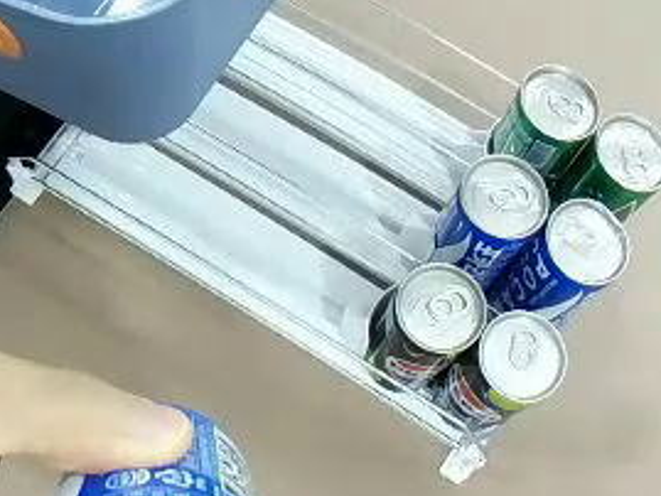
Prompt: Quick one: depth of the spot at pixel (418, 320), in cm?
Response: About 48.7 cm.

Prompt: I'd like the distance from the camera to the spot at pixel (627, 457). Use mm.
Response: About 601 mm.

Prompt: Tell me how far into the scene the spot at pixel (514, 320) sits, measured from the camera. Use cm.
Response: About 49.0 cm.

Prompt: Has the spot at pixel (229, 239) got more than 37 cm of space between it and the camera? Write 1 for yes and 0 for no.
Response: 1

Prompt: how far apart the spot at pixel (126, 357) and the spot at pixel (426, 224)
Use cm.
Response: About 23.1 cm.

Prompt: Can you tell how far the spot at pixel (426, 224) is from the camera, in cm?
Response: About 63.5 cm.

